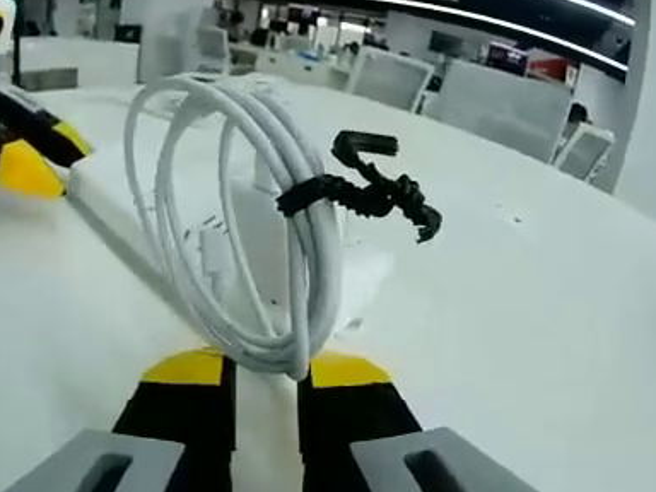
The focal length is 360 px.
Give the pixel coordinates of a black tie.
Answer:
(373, 195)

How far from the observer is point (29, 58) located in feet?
3.963

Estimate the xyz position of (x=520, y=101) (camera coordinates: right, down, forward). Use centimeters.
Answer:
(58.0, -38.9, 89.1)

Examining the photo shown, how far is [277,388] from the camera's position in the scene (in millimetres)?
131

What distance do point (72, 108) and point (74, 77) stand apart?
61.61 inches

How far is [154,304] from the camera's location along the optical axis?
149 mm

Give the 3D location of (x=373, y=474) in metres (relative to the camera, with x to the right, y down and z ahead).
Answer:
(0.010, 0.043, 0.057)

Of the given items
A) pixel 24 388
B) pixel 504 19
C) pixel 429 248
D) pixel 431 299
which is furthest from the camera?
pixel 504 19

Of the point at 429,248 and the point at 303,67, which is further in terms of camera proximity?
the point at 303,67

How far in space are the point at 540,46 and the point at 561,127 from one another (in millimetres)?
3941

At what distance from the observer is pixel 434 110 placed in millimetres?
1103

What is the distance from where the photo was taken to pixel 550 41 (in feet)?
11.102

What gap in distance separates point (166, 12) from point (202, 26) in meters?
0.951

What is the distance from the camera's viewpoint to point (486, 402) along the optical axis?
143 mm

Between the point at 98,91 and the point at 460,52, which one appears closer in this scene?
the point at 98,91

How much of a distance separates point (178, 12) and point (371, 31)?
255.0 centimetres

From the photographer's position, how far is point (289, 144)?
3.18 inches

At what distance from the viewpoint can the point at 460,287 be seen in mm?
221
